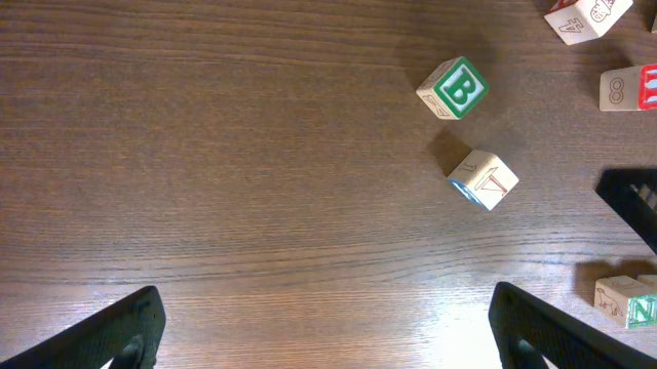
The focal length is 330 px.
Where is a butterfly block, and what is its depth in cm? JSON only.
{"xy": [482, 177], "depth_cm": 23.5}
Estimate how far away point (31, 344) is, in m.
0.258
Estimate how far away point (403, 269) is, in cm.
27.8
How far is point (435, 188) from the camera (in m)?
0.267
